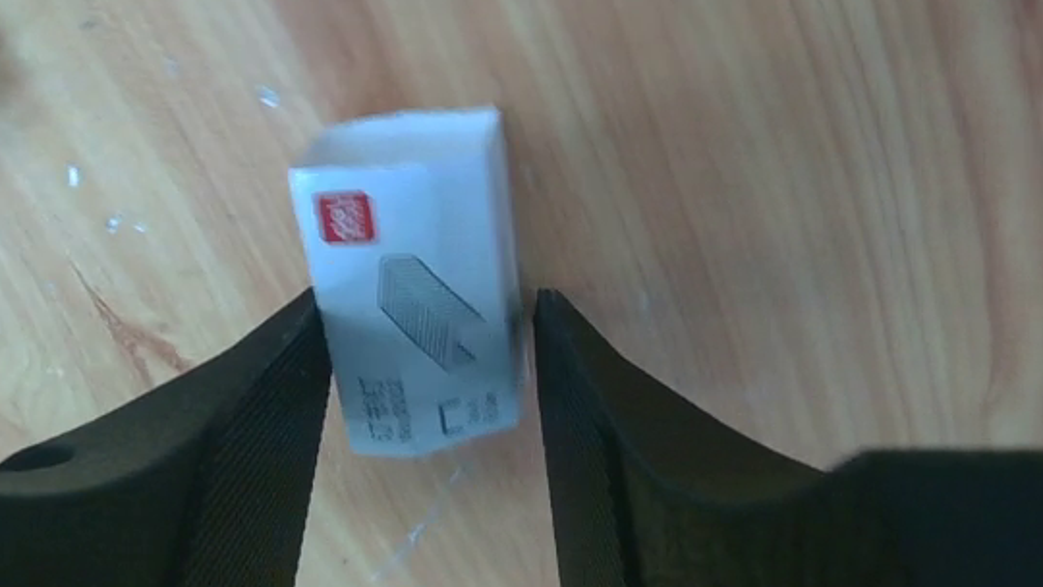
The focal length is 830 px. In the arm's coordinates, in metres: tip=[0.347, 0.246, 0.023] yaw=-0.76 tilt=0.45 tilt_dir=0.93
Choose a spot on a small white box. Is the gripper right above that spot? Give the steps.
Small white box: at (402, 197)
Spot straight below the gripper: (432, 303)
Error right in the picture ≈ -0.002 m
Error up in the picture ≈ 0.028 m
Picture right, in the arm's axes = (cos(yaw), sin(yaw)) = (cos(-0.76), sin(-0.76)) = (0.725, -0.689)
Picture up, in the arm's axes = (-sin(yaw), cos(yaw)) = (0.689, 0.725)
Move = error right · picture right + error up · picture up = -0.002 · (0.725, -0.689) + 0.028 · (0.689, 0.725) = (0.018, 0.022) m
Goal = tip + move = (0.347, 0.246) + (0.018, 0.022) = (0.365, 0.268) m
Length of the move = √(0.018² + 0.022²) = 0.028 m
Lined up (within 0.02 m)? 0.028 ≥ 0.02, so no
